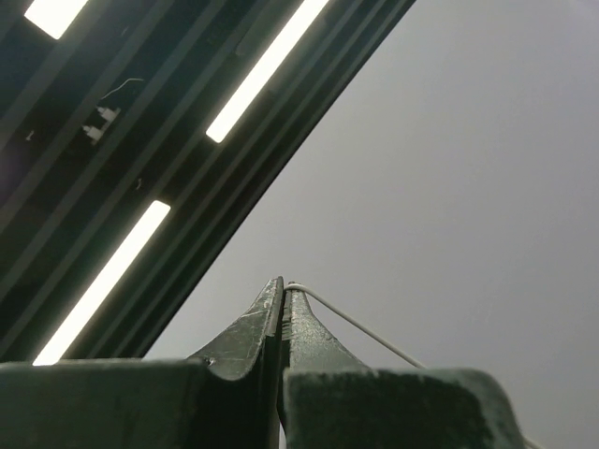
- pixel 542,333 z-depth: 580 mm
- pixel 189,195 depth (from camera): 1664 mm
- pixel 386,316 depth estimate: 674 mm
- pixel 243,278 / pixel 189,195 distance: 984 mm
- lens-to-pixel 74,272 distance: 1459 mm
- real distance pixel 386,316 to pixel 542,333: 250 mm
- pixel 537,58 depth estimate: 712 mm
